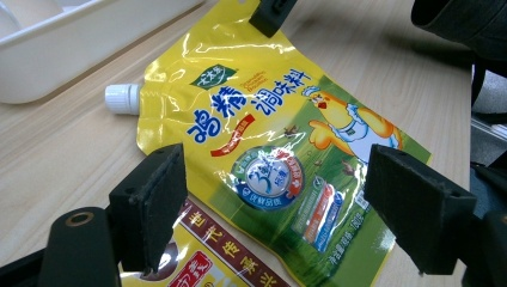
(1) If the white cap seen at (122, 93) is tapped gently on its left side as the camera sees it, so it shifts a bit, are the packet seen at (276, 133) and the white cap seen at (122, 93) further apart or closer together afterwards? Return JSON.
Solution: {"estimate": "closer together"}
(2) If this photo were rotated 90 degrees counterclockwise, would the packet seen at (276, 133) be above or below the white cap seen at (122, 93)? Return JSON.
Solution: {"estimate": "above"}
